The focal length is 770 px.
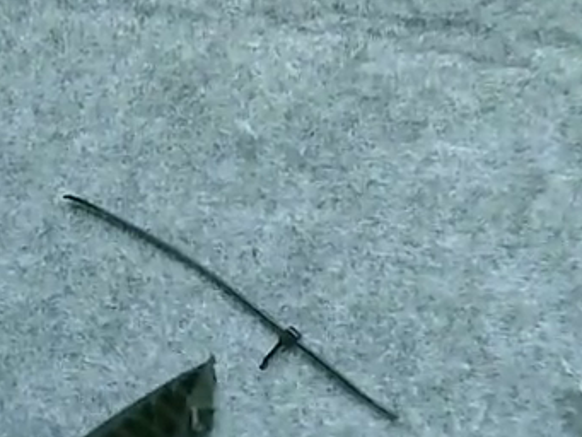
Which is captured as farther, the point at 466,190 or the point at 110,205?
the point at 110,205

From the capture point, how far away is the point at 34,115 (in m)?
0.220

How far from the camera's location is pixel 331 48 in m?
0.202

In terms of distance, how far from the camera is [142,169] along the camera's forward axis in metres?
0.213

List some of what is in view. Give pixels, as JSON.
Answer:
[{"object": "black cable tie", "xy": [289, 337]}]

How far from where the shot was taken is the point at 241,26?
0.207 metres

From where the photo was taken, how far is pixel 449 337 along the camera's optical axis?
7.71 inches

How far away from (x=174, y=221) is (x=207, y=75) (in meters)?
0.040

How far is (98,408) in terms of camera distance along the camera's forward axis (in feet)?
0.711

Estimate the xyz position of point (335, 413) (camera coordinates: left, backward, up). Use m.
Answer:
(-0.012, -0.202, -0.052)

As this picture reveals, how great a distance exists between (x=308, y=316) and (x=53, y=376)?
7.8 centimetres

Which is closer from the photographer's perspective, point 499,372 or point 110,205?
point 499,372

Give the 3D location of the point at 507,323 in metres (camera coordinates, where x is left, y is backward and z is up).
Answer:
(-0.053, -0.193, -0.026)

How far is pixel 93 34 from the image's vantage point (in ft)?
0.710

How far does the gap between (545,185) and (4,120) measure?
14.9 centimetres

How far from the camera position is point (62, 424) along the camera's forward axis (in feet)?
0.719

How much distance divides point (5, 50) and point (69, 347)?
8.8 cm
